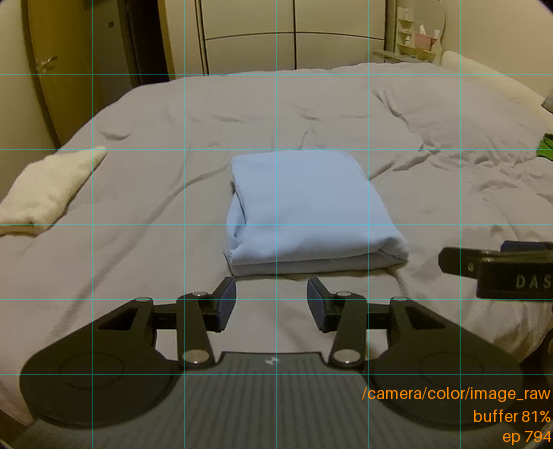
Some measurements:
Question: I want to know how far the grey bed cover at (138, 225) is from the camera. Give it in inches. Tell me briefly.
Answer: About 14.7 inches from the camera.

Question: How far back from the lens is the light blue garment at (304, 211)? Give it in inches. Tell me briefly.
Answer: 12.8 inches.

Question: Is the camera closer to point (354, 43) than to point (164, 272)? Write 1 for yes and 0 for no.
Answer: 0

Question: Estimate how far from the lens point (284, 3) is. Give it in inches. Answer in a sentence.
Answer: The depth is 56.8 inches.

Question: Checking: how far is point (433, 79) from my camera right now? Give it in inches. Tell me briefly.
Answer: About 29.5 inches.

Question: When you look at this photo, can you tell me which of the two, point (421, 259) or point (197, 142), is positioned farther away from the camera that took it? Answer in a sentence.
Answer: The more distant is point (197, 142).

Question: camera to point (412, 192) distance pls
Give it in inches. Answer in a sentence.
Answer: I'd say 16.7 inches.

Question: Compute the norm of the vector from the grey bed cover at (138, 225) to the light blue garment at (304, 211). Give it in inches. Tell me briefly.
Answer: Roughly 10.2 inches in a straight line.

